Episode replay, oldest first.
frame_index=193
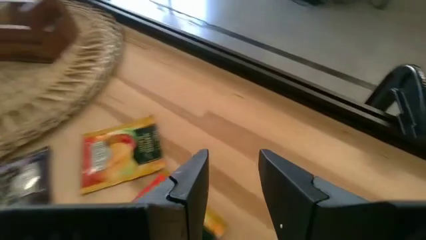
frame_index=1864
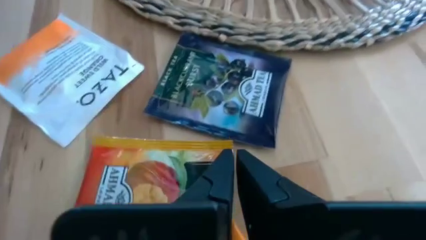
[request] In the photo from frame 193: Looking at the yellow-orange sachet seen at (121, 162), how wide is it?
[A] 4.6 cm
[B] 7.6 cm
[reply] [B] 7.6 cm
